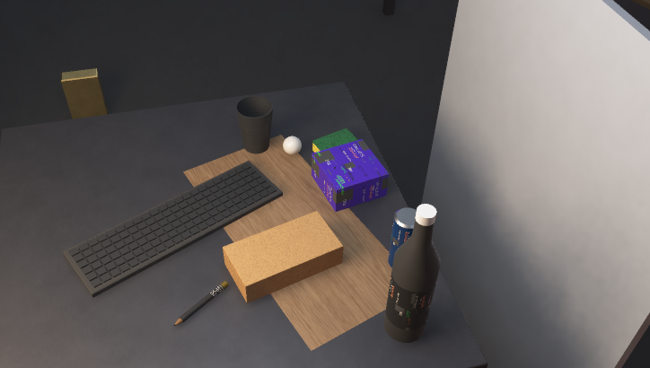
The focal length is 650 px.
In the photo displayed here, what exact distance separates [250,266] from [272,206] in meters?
0.21

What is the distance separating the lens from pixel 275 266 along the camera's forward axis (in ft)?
3.96

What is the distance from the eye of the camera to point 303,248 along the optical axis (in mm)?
1240

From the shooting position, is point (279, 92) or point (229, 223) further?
point (279, 92)

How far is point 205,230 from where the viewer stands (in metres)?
1.32

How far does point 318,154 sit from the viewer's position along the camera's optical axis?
4.636 feet

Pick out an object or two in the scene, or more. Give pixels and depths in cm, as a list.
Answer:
- box (349, 175): 136.8 cm
- ball (292, 144): 148.1 cm
- marker (201, 302): 119.5 cm

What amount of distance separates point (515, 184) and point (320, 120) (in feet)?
1.63

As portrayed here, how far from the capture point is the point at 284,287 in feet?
4.06

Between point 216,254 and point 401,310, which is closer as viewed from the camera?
point 401,310

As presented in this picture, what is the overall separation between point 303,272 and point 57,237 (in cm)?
50.6

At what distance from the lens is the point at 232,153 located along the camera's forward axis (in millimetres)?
1511

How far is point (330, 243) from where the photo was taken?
1.25m

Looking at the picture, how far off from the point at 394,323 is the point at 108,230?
603 mm

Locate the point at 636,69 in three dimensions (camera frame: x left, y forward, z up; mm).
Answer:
(-522, 1077, 192)

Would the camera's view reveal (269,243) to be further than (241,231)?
No

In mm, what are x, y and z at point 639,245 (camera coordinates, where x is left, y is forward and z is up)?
(-560, 1144, -109)

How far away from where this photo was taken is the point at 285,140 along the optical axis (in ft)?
4.89
